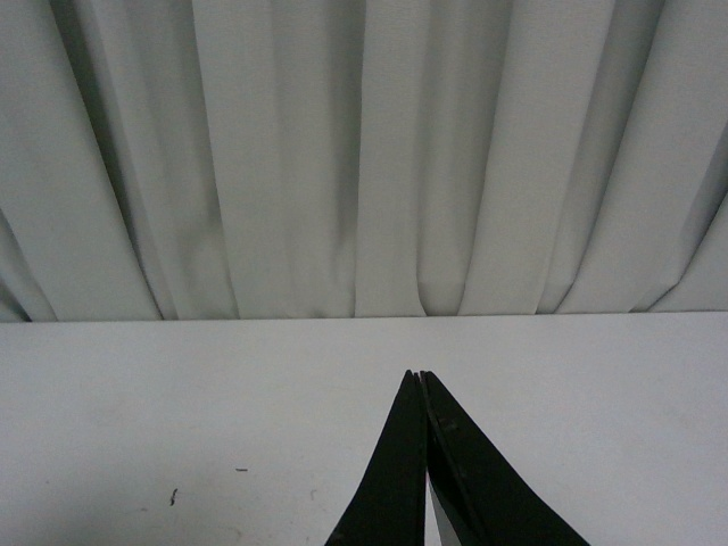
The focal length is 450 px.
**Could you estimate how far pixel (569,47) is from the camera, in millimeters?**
Pixel (569,47) sits about 373 millimeters away.

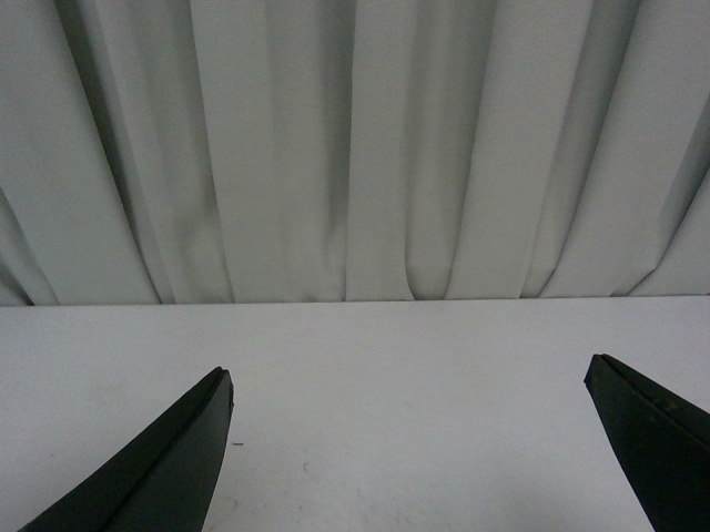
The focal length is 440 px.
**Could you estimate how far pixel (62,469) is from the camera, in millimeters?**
Pixel (62,469) sits about 371 millimeters away.

